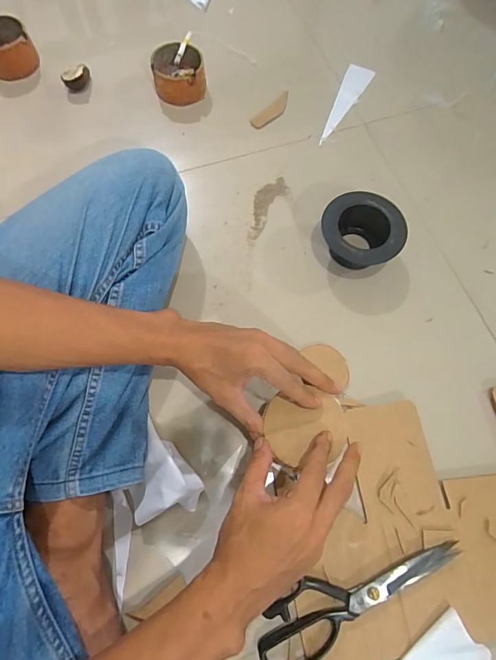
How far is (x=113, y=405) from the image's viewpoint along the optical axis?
0.420m

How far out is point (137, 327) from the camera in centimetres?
36.4

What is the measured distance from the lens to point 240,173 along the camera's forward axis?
598 mm

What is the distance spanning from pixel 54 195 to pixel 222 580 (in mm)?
406

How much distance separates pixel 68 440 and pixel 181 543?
16.4 centimetres

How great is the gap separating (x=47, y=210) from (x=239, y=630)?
0.425m

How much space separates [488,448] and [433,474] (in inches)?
3.20

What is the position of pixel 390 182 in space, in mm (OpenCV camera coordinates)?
(222, -230, 606)

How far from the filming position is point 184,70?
64.1 centimetres

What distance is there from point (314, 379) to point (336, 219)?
0.224 metres

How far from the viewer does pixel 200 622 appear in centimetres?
28.6

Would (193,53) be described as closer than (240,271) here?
No

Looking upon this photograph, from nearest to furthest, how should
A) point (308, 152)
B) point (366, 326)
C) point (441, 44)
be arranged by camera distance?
point (366, 326) → point (308, 152) → point (441, 44)

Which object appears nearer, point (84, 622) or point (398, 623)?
point (84, 622)

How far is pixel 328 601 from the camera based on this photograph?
15.69 inches

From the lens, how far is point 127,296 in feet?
1.378

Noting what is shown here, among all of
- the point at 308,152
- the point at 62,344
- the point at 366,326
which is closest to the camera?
the point at 62,344

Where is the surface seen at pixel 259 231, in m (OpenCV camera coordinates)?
(0.016, -0.142, 0.562)

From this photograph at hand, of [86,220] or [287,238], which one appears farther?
[287,238]

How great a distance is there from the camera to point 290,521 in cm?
31.5

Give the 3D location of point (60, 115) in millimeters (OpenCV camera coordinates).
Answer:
(-310, -354, 643)

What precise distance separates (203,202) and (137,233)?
18.1 centimetres

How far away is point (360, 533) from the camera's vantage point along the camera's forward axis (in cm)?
42.3
